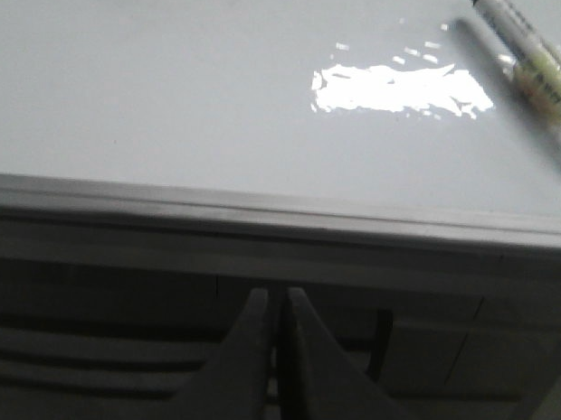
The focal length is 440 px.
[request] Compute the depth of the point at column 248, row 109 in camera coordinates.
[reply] ~25.4 centimetres
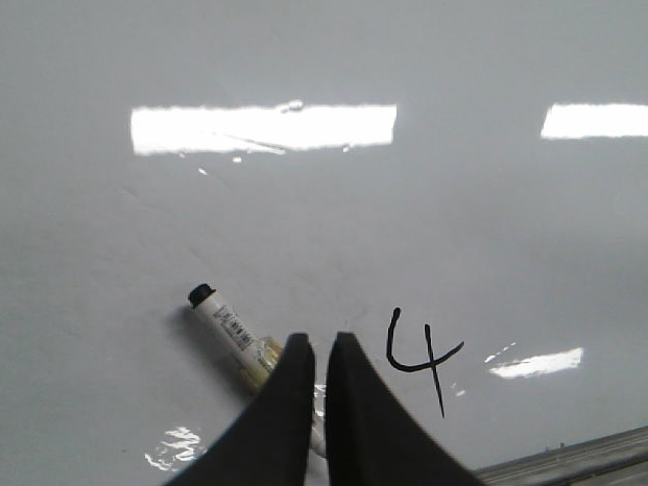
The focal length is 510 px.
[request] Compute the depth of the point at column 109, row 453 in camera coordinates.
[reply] ~26.8 centimetres
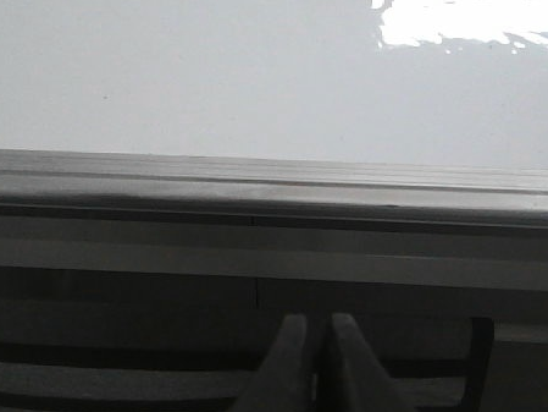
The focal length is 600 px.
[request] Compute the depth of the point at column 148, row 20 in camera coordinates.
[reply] ~25.8 centimetres
